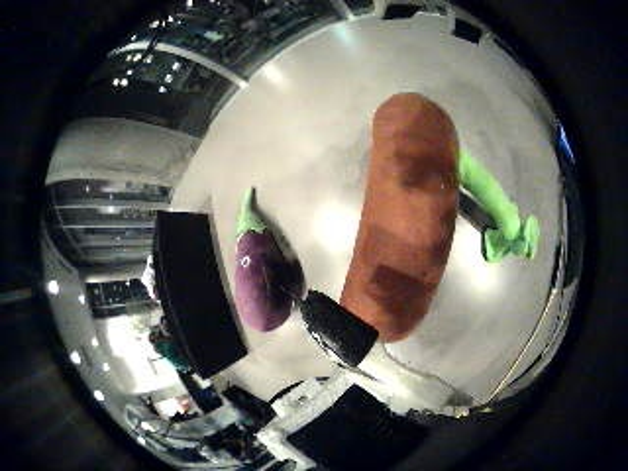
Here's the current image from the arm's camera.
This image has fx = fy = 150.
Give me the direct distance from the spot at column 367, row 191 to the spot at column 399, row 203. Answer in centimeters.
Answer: ~3.2 centimeters
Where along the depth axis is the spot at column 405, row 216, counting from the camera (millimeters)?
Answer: ~77 millimeters
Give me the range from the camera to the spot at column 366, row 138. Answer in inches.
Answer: ~6.4 inches
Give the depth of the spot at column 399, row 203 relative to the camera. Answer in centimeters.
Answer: ~7.9 centimeters
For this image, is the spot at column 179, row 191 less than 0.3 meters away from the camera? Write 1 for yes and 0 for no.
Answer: 0
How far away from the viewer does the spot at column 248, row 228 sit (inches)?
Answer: ~7.8 inches
